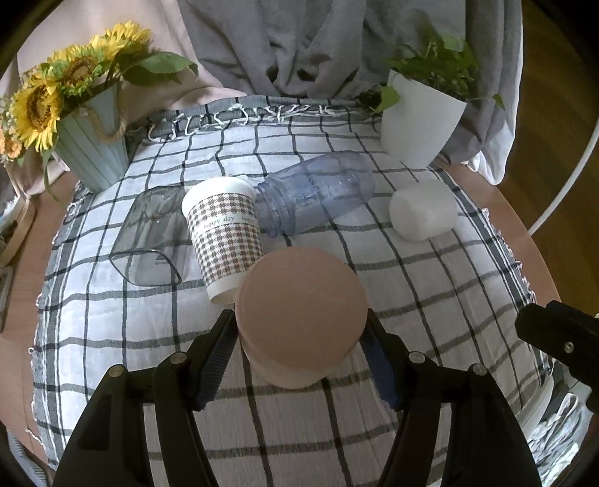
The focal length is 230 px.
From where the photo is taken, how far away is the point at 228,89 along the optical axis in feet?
1.134

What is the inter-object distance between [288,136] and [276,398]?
0.364 m

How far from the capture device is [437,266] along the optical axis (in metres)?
0.229

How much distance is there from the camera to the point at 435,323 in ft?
0.638

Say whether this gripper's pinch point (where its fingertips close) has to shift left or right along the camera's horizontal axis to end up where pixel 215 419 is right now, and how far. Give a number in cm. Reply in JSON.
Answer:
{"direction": "left", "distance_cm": 6.2}

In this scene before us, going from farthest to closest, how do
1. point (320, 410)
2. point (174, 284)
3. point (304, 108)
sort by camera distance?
point (304, 108), point (174, 284), point (320, 410)

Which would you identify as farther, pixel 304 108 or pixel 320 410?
pixel 304 108

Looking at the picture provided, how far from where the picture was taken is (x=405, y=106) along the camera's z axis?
0.245m

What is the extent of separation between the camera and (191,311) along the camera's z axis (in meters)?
0.190

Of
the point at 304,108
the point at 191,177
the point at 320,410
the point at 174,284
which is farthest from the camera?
the point at 304,108

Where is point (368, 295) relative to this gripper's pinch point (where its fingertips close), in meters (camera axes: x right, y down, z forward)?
(0.073, 0.006, 0.079)

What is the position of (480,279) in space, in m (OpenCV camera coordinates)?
(0.242, 0.034, 0.220)

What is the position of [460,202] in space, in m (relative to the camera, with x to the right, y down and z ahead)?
(0.269, -0.081, 0.288)

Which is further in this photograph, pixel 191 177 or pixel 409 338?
pixel 191 177

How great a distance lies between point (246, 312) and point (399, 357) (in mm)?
67

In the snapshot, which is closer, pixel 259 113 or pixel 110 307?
pixel 110 307

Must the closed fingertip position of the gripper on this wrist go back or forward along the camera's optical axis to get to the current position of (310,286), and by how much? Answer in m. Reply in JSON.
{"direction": "back", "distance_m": 0.026}

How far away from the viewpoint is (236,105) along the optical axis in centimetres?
36.7

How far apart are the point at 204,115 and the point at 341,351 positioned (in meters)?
0.452

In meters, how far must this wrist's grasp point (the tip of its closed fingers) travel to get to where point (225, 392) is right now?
0.098

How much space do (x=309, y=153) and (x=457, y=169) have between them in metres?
0.293

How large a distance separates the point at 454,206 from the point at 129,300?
0.361 m

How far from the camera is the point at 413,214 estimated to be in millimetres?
211

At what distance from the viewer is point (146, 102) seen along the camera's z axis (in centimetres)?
30.0

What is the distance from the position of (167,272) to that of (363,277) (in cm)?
19.4

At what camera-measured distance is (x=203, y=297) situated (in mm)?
198

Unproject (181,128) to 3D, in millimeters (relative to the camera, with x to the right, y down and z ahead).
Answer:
(-212, -238, 356)
